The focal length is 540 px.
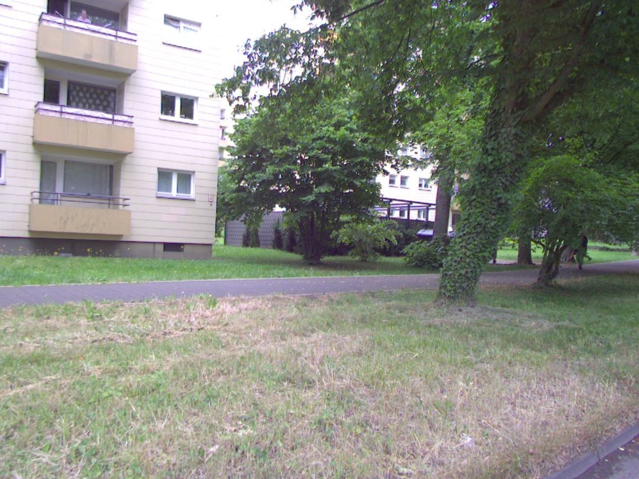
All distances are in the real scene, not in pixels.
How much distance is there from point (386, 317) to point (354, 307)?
3.00 ft

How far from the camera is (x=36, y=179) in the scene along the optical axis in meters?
16.0

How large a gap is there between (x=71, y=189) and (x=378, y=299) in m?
12.3

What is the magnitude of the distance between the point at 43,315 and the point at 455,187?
621 cm

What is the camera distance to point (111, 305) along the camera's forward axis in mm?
7395

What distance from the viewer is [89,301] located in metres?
7.30

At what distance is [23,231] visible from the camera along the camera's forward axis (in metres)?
15.8

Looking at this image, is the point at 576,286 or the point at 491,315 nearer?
the point at 491,315

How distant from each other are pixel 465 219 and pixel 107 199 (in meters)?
13.4

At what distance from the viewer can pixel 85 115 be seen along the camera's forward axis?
16263 mm

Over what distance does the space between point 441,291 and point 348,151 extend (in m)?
9.39

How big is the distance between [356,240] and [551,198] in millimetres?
12577

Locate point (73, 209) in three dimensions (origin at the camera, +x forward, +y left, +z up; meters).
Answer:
(16.03, 7.63, 0.88)

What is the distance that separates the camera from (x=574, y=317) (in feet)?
29.4

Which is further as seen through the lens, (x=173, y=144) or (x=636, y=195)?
(x=173, y=144)

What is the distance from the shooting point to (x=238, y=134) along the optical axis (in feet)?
56.3

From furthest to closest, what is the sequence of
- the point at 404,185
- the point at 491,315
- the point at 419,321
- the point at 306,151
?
the point at 404,185
the point at 306,151
the point at 491,315
the point at 419,321

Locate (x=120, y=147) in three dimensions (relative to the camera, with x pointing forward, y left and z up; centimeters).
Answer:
(1688, 645, 290)

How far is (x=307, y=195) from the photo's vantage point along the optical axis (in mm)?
16563

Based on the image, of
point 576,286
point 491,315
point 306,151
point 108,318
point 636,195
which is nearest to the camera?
point 108,318

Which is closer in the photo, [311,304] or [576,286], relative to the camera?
[311,304]

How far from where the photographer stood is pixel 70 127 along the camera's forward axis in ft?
52.3

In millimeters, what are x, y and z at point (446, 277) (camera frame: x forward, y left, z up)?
(9085, -2006, -584)
